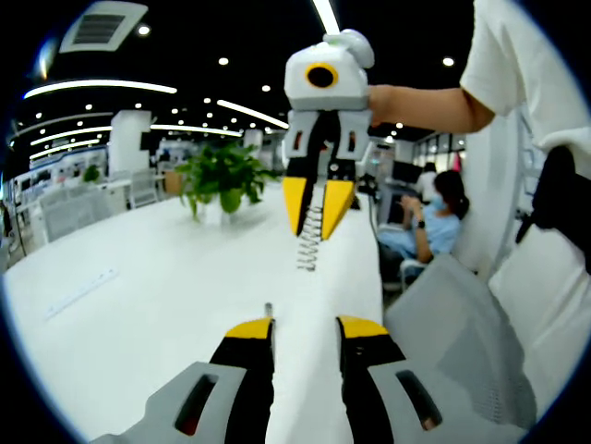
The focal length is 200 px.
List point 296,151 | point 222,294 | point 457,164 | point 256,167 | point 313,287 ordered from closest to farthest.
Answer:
point 296,151 → point 222,294 → point 313,287 → point 256,167 → point 457,164

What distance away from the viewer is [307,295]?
36.7 centimetres

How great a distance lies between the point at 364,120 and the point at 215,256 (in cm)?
45.4

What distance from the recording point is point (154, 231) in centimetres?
56.6

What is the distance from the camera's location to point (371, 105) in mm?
193

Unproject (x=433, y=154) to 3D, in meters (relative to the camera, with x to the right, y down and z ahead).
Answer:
(3.692, -2.003, 4.323)

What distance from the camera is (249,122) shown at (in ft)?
17.88

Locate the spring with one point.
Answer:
[309,237]

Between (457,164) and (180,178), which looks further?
(180,178)

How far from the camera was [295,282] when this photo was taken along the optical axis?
1.334ft

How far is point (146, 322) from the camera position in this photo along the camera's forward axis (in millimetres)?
224

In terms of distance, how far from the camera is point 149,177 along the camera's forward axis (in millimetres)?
2259

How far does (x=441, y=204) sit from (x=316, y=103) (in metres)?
1.08

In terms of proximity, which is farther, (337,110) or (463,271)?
(463,271)

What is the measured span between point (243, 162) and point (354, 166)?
535mm

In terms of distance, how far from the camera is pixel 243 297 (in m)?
0.34

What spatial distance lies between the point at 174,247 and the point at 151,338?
335mm

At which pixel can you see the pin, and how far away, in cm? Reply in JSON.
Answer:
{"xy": [269, 310], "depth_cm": 25.3}

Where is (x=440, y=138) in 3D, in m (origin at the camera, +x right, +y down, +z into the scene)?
(3.771, -2.403, 3.965)
